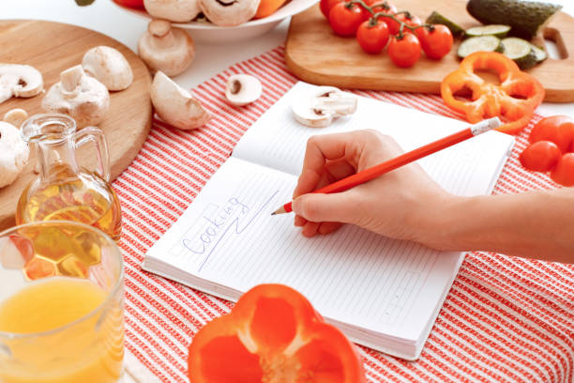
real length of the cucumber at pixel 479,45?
It's about 4.0 centimetres long.
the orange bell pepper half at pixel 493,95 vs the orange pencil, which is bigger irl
The orange pencil is the larger one.
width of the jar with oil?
About 6.7 centimetres, judging by the image.
